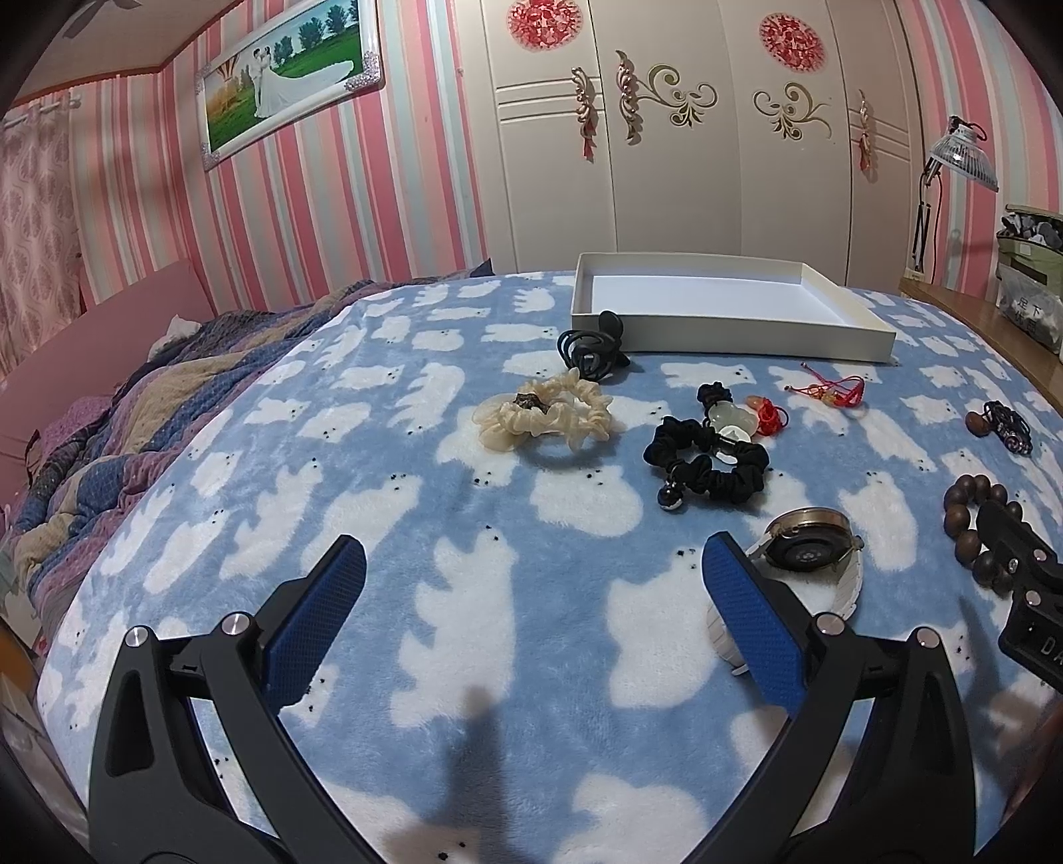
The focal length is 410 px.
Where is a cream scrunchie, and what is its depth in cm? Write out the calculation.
Position in the image: (503, 424)
Edge pixels: (479, 435), (612, 400)
Apparent span = sqrt((612 - 479)**2 + (435 - 400)**2) = 138 px
Real span ~ 8.5 cm
Depth = focal length * real span / apparent span = 410 * 8.5 / 138 = 25.3 cm
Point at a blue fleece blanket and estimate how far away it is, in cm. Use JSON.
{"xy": [522, 691], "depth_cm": 13.1}
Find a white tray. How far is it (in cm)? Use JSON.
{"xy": [684, 304], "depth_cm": 42.5}
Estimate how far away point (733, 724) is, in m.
0.105
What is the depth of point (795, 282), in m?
0.475
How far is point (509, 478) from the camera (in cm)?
23.0
